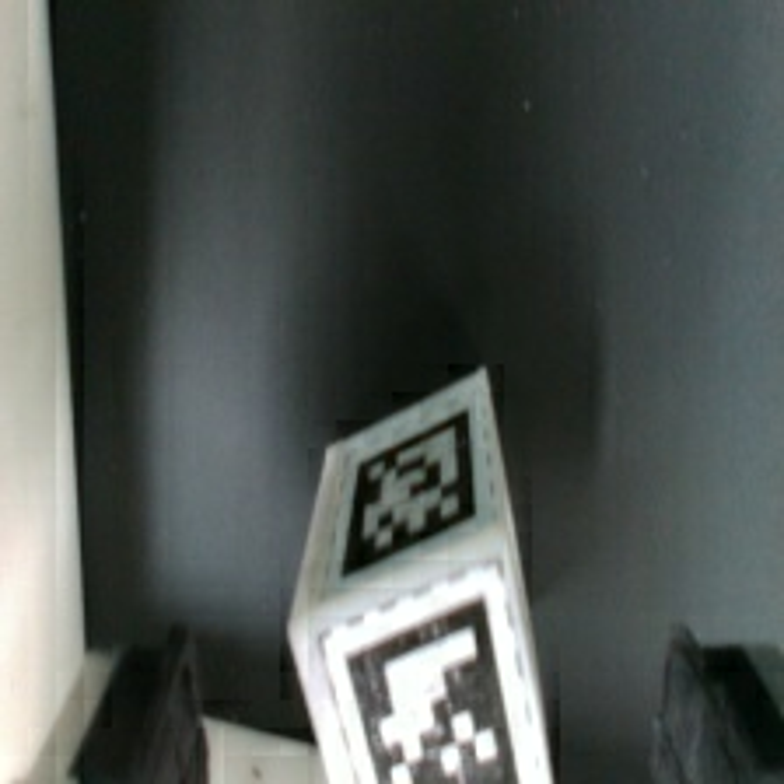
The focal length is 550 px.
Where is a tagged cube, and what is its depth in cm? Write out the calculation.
Position in the image: (411, 642)
Edge pixels: (294, 611), (519, 576)
Size in pixels = √((519 - 294)² + (611 - 576)²) = 228 px
Physical size ≈ 3.1 cm
Depth = focal length · physical size / size in pixels = 550 · 3.1 / 228 = 7.5 cm
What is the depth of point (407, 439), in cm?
9.4
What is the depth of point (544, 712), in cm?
11.3
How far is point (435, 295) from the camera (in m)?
0.096
